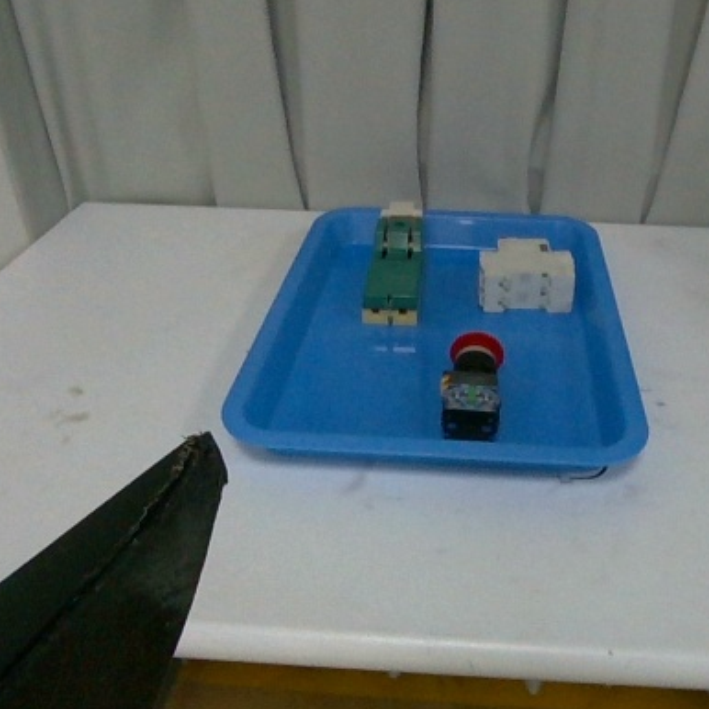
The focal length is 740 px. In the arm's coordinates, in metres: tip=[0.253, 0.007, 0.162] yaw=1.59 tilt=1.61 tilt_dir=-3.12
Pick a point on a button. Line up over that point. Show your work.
Button: at (472, 386)
Going straight down, the gripper lands: below the image
Gap right in the image ≈ 0.018 m
Gap up in the image ≈ 0.315 m
Image right, in the arm's axes = (cos(yaw), sin(yaw)) = (cos(1.59), sin(1.59)) = (-0.019, 1.000)
Image up, in the arm's axes = (-sin(yaw), cos(yaw)) = (-1.000, -0.019)
Move = gap right × image right + gap up × image up = 0.018 × (-0.019, 1.000) + 0.315 × (-1.000, -0.019) = (-0.315, 0.012) m
Goal = tip + move = (0.253, 0.007) + (-0.315, 0.012) = (-0.062, 0.019) m
Distance to move = √((-0.315)² + 0.012²) = 0.315 m
Lined up already (within 0.02 m)? 0.315 ≥ 0.02, so no
